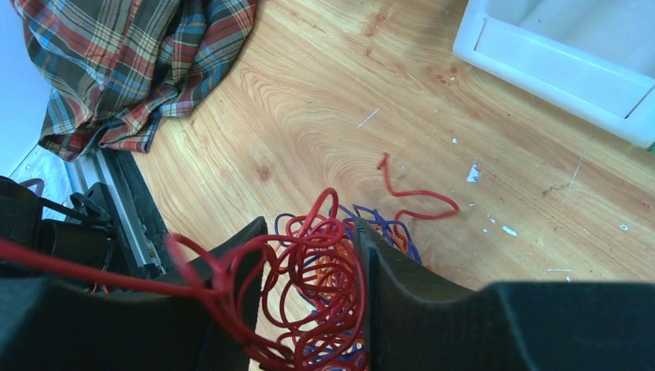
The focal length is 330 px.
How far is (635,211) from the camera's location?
0.177 meters

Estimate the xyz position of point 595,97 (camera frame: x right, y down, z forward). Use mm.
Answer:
(141, -45, 171)

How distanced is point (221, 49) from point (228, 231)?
0.197m

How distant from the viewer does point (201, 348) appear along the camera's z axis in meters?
0.067

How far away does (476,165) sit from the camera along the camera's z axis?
0.725 feet

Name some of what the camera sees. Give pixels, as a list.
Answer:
- cables (328, 286)

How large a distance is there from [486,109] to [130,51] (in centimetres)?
34.4

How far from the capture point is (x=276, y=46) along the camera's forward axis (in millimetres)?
349

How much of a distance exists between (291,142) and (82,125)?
303 millimetres

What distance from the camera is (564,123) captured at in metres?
0.206

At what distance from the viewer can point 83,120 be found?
40.4 centimetres

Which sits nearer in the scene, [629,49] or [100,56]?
[629,49]

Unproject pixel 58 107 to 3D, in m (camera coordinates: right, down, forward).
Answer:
(-0.345, -0.098, 0.426)

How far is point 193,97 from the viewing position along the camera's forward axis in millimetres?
368

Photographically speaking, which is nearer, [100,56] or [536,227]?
[536,227]

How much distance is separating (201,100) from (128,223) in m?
0.160

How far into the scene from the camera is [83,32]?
0.340m

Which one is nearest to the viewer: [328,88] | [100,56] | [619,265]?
[619,265]
